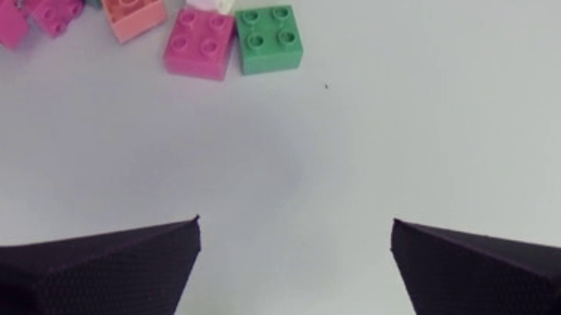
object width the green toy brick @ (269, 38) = 3.0 cm
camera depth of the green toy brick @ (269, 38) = 16.8 cm
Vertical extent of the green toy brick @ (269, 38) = 2.3 cm
